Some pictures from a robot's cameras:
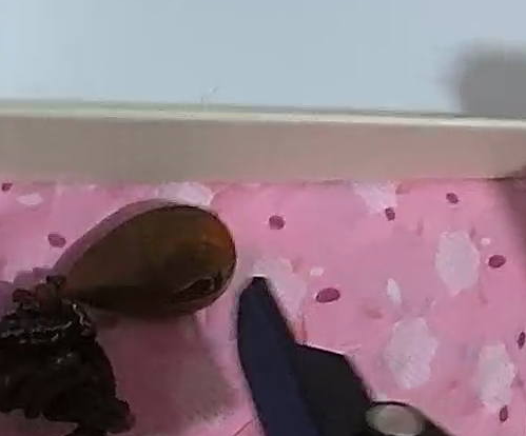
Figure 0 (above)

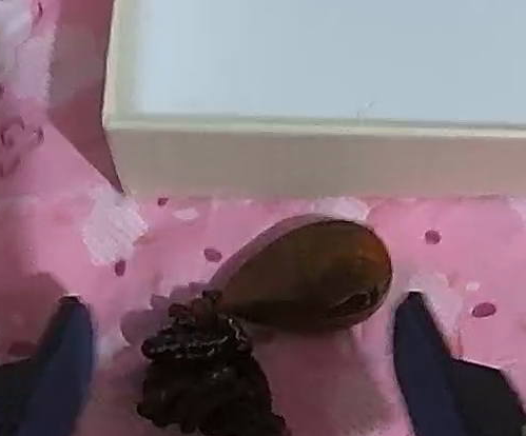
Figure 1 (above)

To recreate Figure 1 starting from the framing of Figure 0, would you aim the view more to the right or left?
left
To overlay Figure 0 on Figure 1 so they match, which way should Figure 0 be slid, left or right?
right
